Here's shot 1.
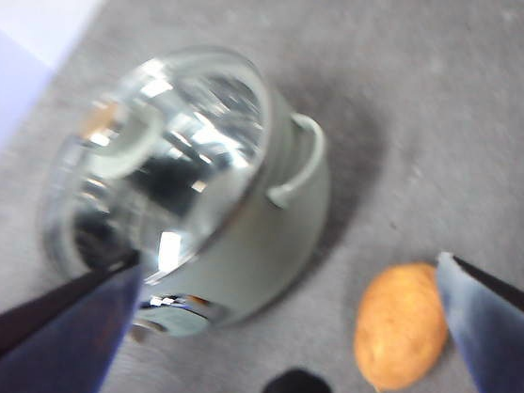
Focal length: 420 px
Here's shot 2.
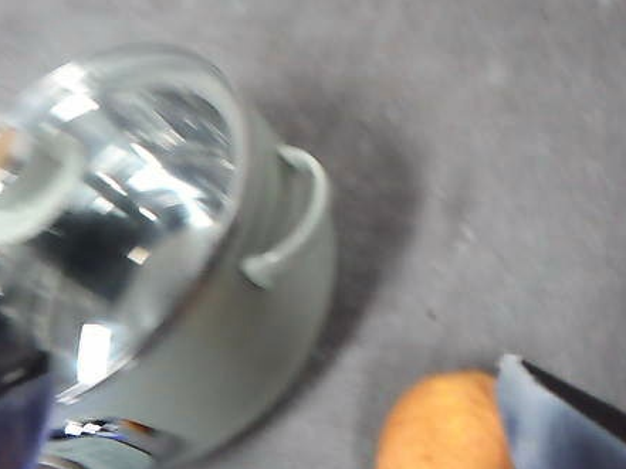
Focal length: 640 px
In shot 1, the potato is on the right.
